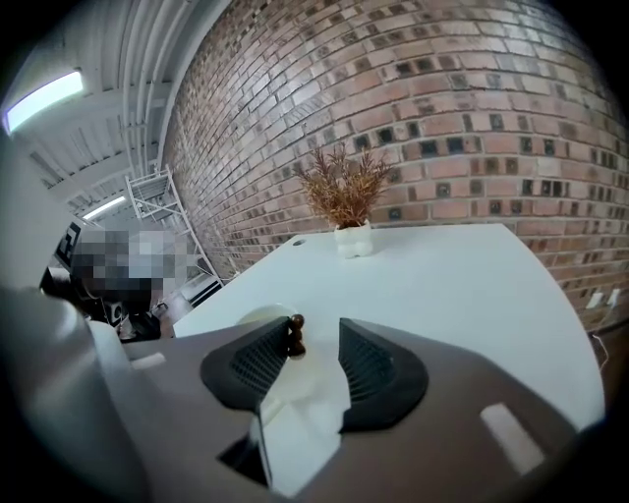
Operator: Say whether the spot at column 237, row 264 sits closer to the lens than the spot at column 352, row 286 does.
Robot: No.
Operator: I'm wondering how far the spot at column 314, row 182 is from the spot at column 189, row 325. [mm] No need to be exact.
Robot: My estimate is 487 mm.
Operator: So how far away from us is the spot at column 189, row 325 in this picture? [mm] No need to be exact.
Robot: About 294 mm.
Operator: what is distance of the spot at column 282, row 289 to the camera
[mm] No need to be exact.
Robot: Maybe 348 mm.
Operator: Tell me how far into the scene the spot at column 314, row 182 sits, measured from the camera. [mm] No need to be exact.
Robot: Estimated at 331 mm.
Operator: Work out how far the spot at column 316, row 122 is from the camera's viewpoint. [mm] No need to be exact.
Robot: Estimated at 424 mm.
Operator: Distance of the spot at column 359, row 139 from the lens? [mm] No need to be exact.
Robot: I'd say 393 mm.
